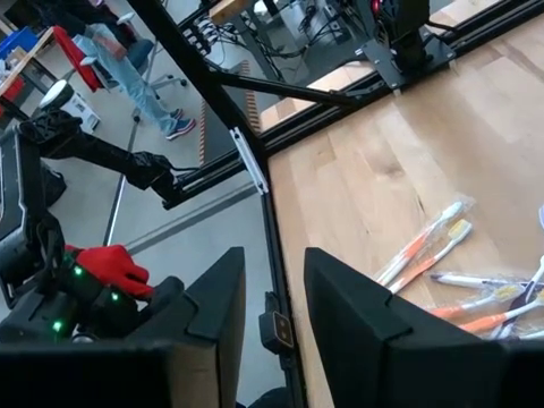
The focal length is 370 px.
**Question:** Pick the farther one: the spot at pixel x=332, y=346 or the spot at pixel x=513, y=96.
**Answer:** the spot at pixel x=513, y=96

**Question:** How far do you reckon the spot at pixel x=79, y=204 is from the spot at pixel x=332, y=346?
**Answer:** 3.751 m

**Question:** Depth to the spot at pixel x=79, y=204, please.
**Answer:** 3.351 m

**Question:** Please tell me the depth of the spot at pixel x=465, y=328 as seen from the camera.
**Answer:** 0.431 m

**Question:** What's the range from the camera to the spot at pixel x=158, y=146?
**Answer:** 3.175 m

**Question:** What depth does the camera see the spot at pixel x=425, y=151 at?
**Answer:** 0.626 m

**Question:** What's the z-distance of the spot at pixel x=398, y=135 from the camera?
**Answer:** 0.679 m

